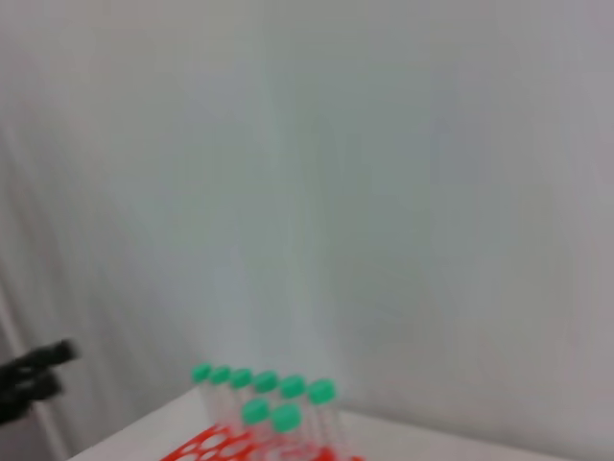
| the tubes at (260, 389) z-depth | 476 millimetres. |
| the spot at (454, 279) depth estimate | 526 millimetres. |
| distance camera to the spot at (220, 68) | 661 millimetres. |
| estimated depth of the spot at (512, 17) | 425 millimetres. |
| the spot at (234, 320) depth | 801 millimetres. |
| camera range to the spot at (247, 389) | 504 millimetres. |
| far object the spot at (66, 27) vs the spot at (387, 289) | The spot at (66, 27). |
